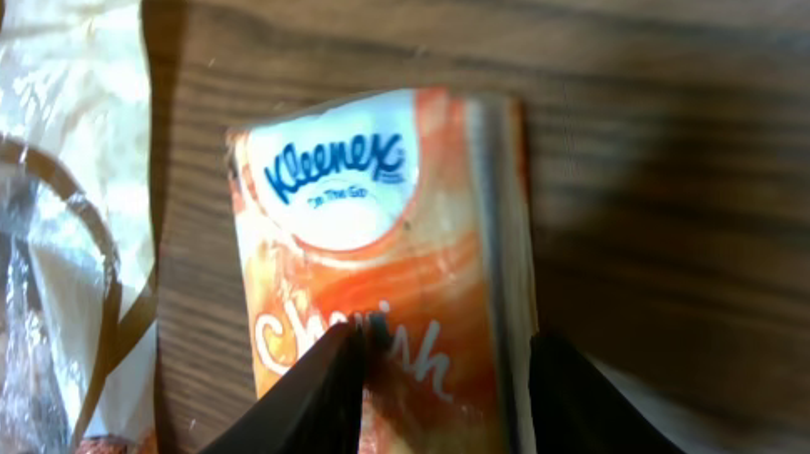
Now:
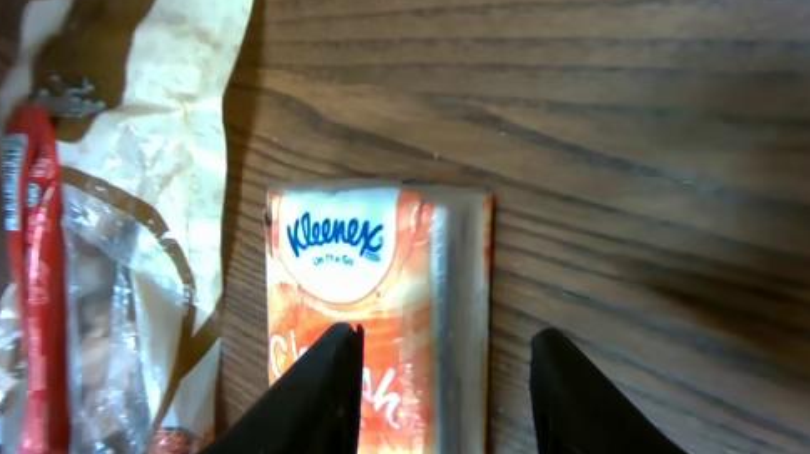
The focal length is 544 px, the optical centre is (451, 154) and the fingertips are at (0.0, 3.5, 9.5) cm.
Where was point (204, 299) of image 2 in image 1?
[132, 274]
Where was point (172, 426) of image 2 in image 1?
[100, 434]
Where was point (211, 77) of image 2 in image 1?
out of view
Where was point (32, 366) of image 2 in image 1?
out of view
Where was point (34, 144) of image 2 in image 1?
out of view
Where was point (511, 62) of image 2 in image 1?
out of view
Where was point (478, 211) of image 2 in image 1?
[505, 115]
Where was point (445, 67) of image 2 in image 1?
out of view
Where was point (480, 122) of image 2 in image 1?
[475, 2]
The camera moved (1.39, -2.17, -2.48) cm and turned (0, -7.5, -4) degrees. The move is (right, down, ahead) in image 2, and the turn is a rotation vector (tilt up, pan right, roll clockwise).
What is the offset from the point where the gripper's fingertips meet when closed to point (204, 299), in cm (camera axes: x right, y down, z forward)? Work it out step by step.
In image 1: (132, 274)
Lens distortion: small
Without the rotation = (132, 274) rotated by (0, 7.5, 4) degrees = (214, 248)
Shift in y = 248 - 299 = -51 px
Pixels from centre = 248 - 154 = 94 px
Depth = (focal length * move down - pixels from centre * move ahead) / shift = (544 * (-2.17) - 94 * (-2.48)) / (-51) = (-1180.48 - (-233.12)) / (-51) = -947.36 / (-51) = 18.6 cm
Right of the camera = (x - centre x) * depth / focal length = (204 - 451) * 18.6 / 544 = -8.4 cm
Down from the camera = (y - centre y) * depth / focal length = (299 - 154) * 18.6 / 544 = 5.0 cm
Offset = (right, down, depth) - fingertips = (-8.4, 5.0, 18.6) - (0.0, 3.5, 9.5) = (-8.4, 1.5, 9.1) cm
Would the fingertips close on that exact spot? no
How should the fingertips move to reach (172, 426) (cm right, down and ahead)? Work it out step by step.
In image 1: (100, 434)
Lens distortion: small
Without the rotation = (100, 434) rotated by (0, 7.5, 4) degrees = (177, 393)
Shift in y = 393 - 426 = -33 px
Pixels from centre = 393 - 154 = 239 px
Depth = (focal length * move down - pixels from centre * move ahead) / shift = (544 * (-2.17) - 239 * (-2.48)) / (-33) = (-1180.48 - (-592.72)) / (-33) = -587.76 / (-33) = 17.8 cm
Right of the camera = (x - centre x) * depth / focal length = (172 - 451) * 17.8 / 544 = -9.1 cm
Down from the camera = (y - centre y) * depth / focal length = (426 - 154) * 17.8 / 544 = 8.9 cm
Offset = (right, down, depth) - fingertips = (-9.1, 8.9, 17.8) - (0.0, 3.5, 9.5) = (-9.1, 5.4, 8.3) cm
Would the fingertips close on that exact spot? no
